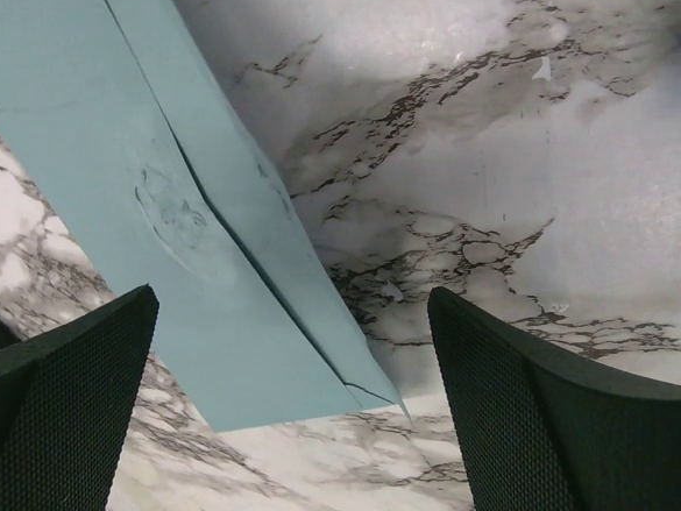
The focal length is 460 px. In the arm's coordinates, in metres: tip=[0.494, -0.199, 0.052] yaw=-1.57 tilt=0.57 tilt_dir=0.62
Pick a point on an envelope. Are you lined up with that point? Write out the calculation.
Envelope: at (77, 56)
Going straight down, the gripper lands at: (316, 264)
Error right in the picture ≈ -0.091 m
Error up in the picture ≈ 0.071 m
Picture right, in the arm's axes = (cos(yaw), sin(yaw)) = (cos(-1.57), sin(-1.57)) = (0.001, -1.000)
Picture up, in the arm's axes = (-sin(yaw), cos(yaw)) = (1.000, 0.001)
Move = error right · picture right + error up · picture up = -0.091 · (0.001, -1.000) + 0.071 · (1.000, 0.001) = (0.071, 0.091) m
Target = tip + move = (0.494, -0.199) + (0.071, 0.091) = (0.565, -0.108) m
Distance to move = √(0.071² + 0.091²) = 0.115 m
Lined up (within 0.02 m)? 0.115 ≥ 0.02, so no
